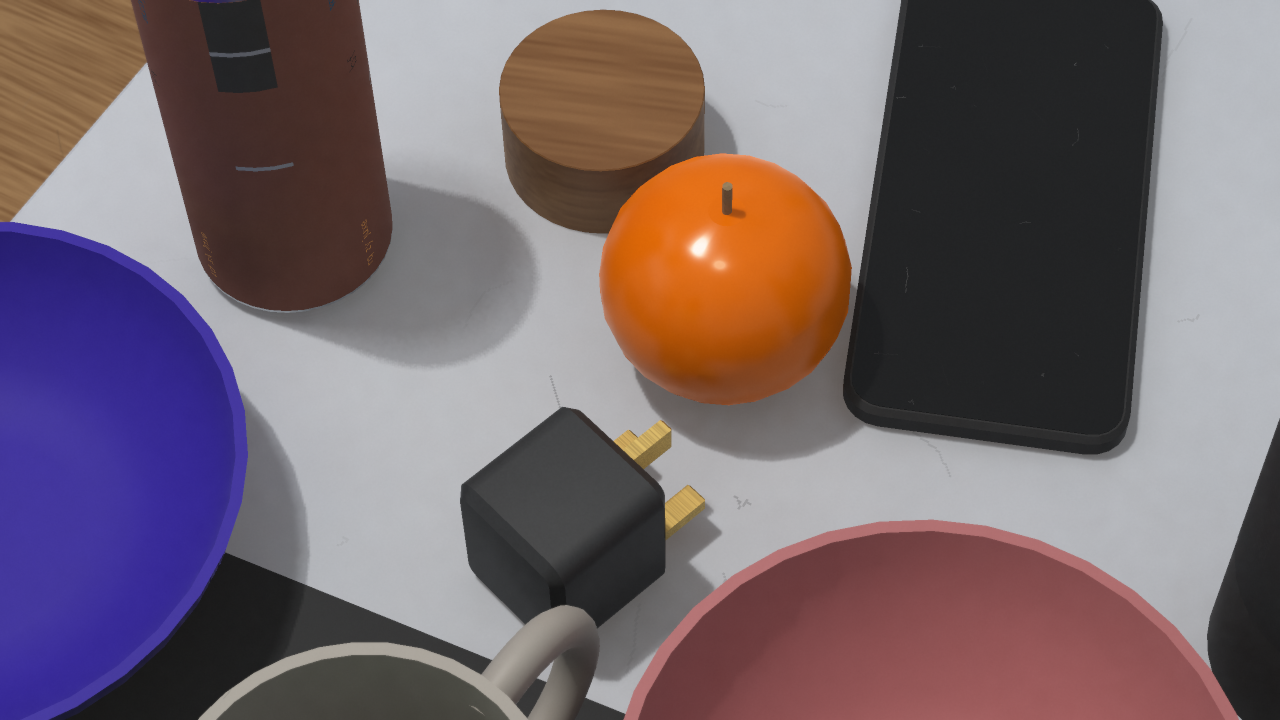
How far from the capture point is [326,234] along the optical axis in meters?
0.687

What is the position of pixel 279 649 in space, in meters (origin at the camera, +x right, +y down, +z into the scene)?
(-0.089, 0.071, 0.660)

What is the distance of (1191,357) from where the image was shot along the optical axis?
2.309 ft

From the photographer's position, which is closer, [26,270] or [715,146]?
[26,270]

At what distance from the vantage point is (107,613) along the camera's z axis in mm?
660

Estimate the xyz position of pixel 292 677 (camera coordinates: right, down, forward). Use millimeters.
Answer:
(-74, 68, 573)

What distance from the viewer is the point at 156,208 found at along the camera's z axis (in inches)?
28.93

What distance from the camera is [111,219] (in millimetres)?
733

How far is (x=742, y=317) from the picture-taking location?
65.4 centimetres

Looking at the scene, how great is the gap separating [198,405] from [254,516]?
0.032 metres

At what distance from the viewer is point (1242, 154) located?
740 mm

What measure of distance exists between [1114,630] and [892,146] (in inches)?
6.83

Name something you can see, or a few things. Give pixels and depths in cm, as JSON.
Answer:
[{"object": "cylinder", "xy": [597, 113], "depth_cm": 71.4}]

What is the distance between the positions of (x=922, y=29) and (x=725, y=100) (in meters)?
0.059

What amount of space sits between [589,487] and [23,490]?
151 mm

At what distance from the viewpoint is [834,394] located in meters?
0.699

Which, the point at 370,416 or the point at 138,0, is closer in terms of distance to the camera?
the point at 138,0

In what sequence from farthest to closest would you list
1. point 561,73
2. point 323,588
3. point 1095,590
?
point 561,73 → point 323,588 → point 1095,590
